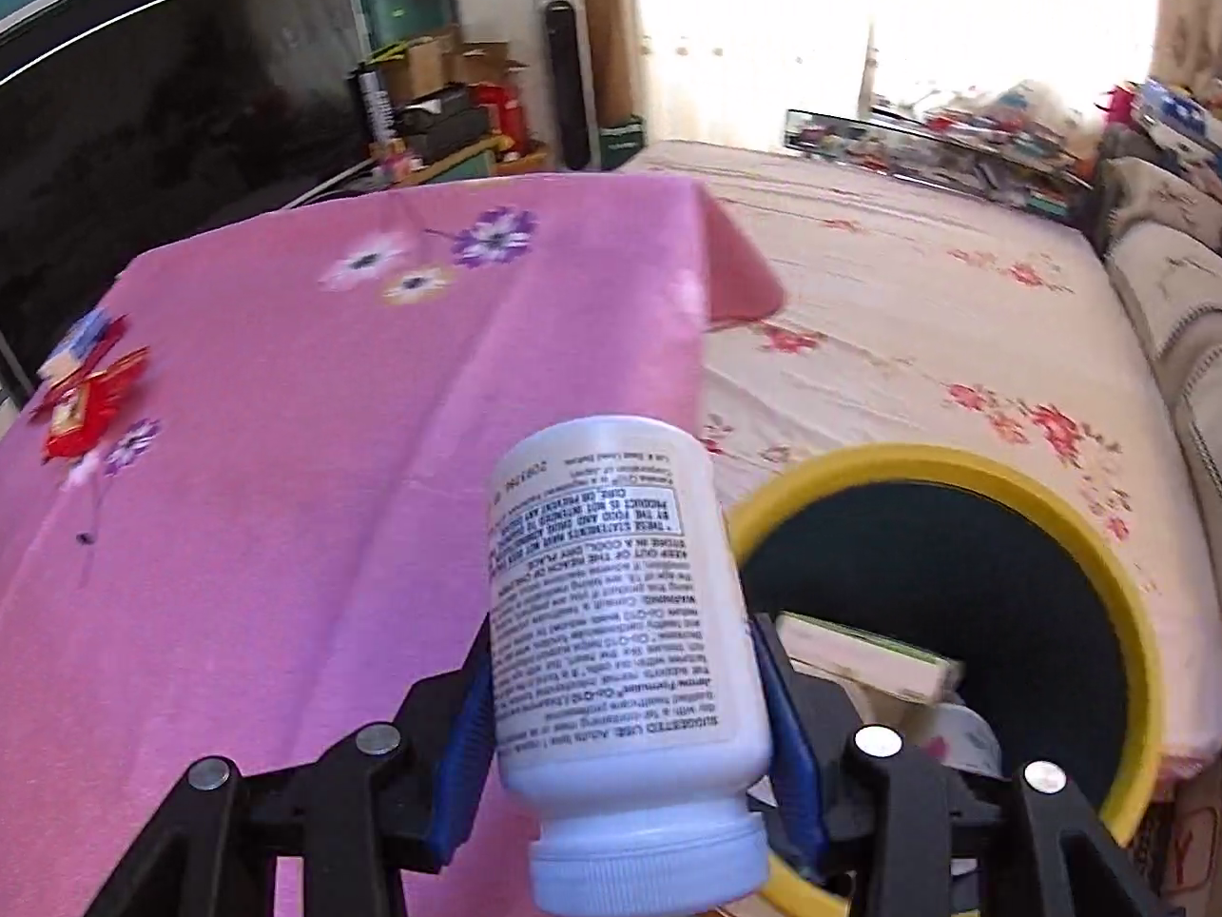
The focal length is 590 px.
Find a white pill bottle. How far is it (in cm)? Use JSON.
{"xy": [623, 614], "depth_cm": 9.1}
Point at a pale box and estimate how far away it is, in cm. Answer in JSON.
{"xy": [870, 657], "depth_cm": 21.6}
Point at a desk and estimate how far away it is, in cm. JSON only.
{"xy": [271, 529], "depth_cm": 21.0}
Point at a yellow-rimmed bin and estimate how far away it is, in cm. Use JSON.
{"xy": [1098, 548], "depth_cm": 21.6}
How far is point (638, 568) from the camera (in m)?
0.10
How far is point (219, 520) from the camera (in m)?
0.22
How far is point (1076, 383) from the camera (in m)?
0.99
